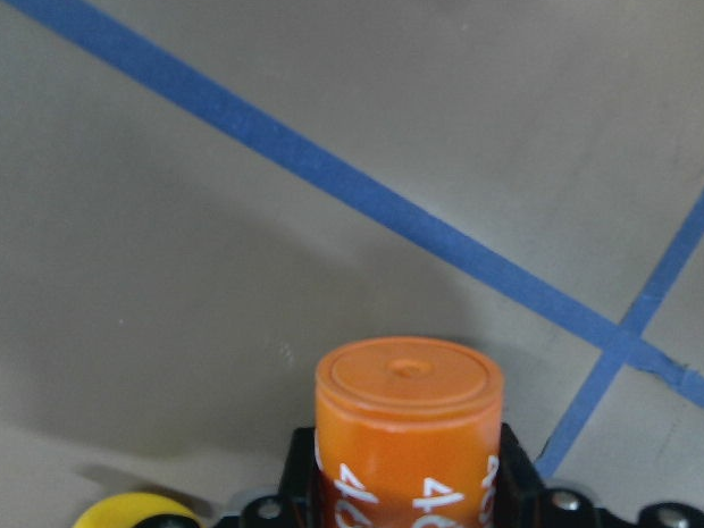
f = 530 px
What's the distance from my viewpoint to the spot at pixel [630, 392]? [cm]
approximately 18.4 cm
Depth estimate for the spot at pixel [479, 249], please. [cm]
approximately 16.2 cm
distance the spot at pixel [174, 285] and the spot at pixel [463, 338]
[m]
approximately 0.089 m
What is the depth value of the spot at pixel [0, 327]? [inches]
approximately 5.4 in
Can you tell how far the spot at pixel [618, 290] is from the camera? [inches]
approximately 6.9 in
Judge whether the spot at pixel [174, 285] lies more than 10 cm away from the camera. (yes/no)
yes
